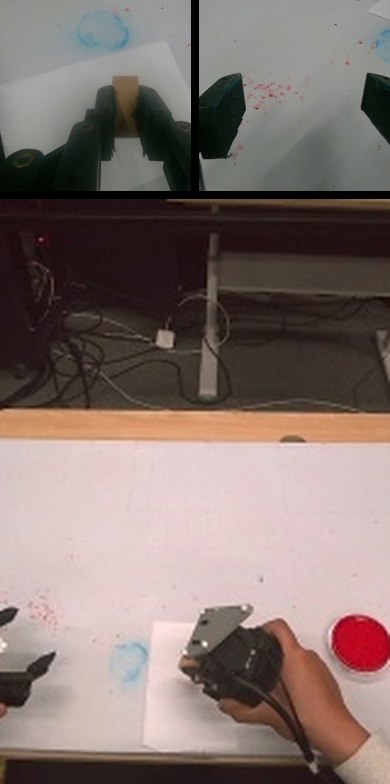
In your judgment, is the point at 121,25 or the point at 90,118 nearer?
the point at 90,118

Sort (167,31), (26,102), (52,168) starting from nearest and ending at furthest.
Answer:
(52,168) → (26,102) → (167,31)

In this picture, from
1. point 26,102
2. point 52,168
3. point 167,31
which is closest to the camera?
point 52,168

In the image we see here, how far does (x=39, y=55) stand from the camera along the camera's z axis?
0.506 ft

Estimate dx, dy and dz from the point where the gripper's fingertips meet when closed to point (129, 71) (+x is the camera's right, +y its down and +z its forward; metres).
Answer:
(0.011, -0.028, 0.041)

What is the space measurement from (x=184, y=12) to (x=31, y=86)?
0.557 ft

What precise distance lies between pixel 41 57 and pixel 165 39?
4.62 inches

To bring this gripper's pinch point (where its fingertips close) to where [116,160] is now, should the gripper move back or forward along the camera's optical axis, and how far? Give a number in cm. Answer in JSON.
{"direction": "forward", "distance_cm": 1.8}

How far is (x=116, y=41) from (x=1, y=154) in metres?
0.132

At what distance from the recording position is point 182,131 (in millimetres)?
68

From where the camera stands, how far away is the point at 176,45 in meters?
0.162

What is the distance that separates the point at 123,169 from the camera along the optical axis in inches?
4.99

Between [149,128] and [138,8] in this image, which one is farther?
[138,8]

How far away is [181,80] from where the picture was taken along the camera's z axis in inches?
5.95

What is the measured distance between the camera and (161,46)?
16.1 cm

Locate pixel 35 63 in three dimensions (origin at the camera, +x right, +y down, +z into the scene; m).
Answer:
(-0.050, -0.027, 0.152)

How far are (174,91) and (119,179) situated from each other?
8.7 centimetres

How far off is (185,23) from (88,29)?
101 mm

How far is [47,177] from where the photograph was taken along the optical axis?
2.50 inches

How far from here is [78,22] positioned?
0.544 feet

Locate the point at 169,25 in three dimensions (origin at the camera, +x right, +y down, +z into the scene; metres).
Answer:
(0.075, -0.072, 0.169)

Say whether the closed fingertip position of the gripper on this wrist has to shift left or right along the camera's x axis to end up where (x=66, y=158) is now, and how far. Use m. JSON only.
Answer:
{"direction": "left", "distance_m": 0.029}

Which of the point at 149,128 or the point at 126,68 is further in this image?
the point at 126,68

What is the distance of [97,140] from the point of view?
0.217 feet

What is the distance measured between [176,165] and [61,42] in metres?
0.136

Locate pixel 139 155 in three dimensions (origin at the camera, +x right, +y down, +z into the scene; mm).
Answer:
(34, 46, 130)

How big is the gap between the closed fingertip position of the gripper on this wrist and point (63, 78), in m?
0.062
